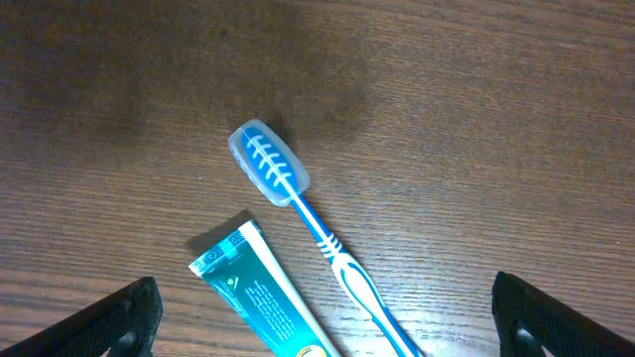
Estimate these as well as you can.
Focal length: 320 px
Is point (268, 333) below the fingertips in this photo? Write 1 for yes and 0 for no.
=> 1
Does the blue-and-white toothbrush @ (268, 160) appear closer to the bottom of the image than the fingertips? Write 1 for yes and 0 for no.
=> 0
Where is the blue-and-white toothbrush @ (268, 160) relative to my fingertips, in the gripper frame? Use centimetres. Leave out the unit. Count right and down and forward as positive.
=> [-1.9, -2.4, 4.7]
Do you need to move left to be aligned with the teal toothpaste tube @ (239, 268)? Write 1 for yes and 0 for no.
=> 1
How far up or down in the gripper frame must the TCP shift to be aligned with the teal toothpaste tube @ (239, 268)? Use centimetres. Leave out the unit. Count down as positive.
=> 2.7
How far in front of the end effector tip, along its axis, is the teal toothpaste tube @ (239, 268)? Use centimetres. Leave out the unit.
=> 4.3
